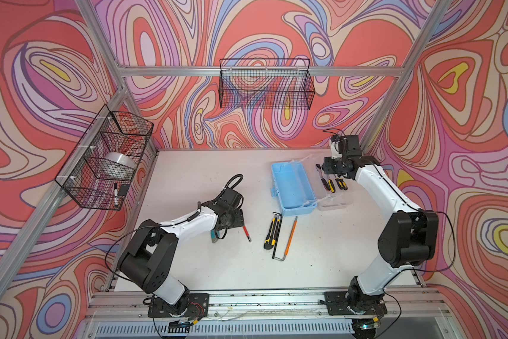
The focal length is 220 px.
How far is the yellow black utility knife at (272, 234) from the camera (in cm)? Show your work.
True span ≈ 13.9 cm
Edge pixels: (268, 249), (277, 218)
Apparent span = √((277 - 268)² + (249 - 218)²) = 32 px
Depth = focal length · true span / apparent span = 220 · 13.9 / 32 = 95.6 cm
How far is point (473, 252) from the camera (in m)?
0.654
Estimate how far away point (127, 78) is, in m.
0.943
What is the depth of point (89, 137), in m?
0.741
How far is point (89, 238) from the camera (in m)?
0.763
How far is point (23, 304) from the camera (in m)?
0.530
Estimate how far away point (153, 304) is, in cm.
74.2
